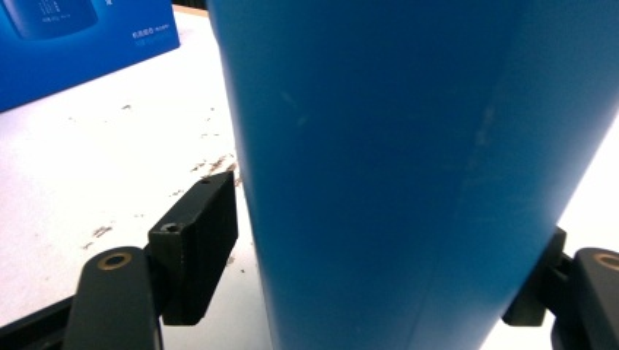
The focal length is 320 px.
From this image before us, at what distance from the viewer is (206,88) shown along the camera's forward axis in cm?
30.3

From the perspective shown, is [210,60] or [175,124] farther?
[210,60]

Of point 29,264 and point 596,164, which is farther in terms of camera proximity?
point 596,164

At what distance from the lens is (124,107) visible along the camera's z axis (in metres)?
0.275

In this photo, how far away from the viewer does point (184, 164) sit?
0.216 m

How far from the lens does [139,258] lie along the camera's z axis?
6.5cm

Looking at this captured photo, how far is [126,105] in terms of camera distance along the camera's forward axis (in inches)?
10.93

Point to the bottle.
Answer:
(409, 166)

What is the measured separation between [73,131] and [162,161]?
0.297 feet

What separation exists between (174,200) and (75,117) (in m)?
0.149

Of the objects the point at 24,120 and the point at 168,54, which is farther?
the point at 168,54

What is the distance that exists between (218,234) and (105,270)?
30mm

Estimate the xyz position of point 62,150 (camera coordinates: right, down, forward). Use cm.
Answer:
(-17.8, -1.7, 22.7)

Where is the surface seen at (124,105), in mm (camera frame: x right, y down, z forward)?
(-162, -61, 278)

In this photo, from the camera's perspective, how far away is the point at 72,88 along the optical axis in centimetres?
30.4

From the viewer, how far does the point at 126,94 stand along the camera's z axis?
0.963ft

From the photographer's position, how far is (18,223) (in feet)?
0.577

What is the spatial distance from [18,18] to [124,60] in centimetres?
9.1
